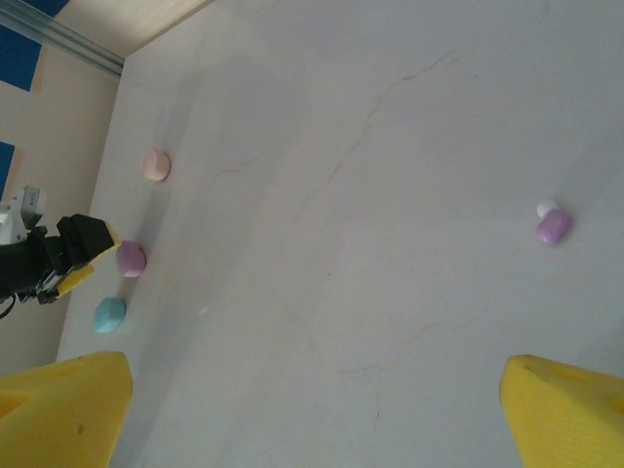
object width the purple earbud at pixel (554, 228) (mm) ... 22
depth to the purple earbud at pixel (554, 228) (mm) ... 227
